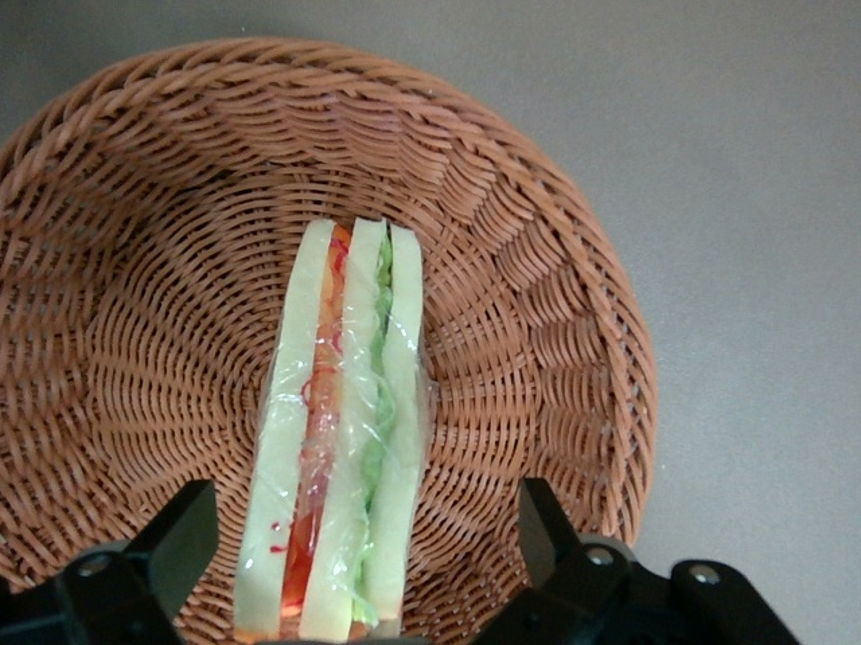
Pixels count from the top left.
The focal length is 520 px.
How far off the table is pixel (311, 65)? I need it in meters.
0.053 m
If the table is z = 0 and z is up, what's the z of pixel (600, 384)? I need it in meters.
0.046 m
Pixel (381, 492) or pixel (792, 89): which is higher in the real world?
Pixel (381, 492)
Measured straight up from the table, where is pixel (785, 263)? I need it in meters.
0.000 m
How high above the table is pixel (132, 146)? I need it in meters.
0.042 m
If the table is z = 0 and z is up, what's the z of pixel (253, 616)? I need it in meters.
0.130 m
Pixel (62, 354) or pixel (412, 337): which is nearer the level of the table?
Pixel (62, 354)
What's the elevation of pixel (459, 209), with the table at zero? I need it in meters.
0.023 m
